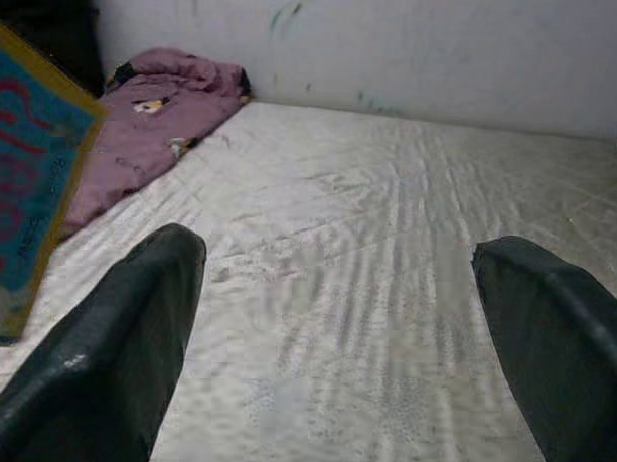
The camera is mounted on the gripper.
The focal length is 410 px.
- In terms of distance from the camera, by what margin does point column 343, row 274 exceed point column 156, row 395? Use cm. Digits only.
= 62.4
- Please compute the straight-line distance between point column 354, row 408 and point column 333, row 339. Use cm. Digits only.
= 10.7
- I'm wondering how far point column 343, row 274 is from point column 26, row 263. Use cm. Digits only.
= 51.1
- How far is point column 340, row 346 to point column 156, row 395? Use cm. Digits only.
= 51.8
- How much deeper does point column 340, row 346 sit in the image than point column 110, row 282? Use cm. Digits only.
= 50.0
- Depth reading at point column 354, row 408? Use cm. Digits only.
= 49.3
- Which of the two, point column 26, row 263 or point column 333, row 339, is further from the camera?
= point column 333, row 339
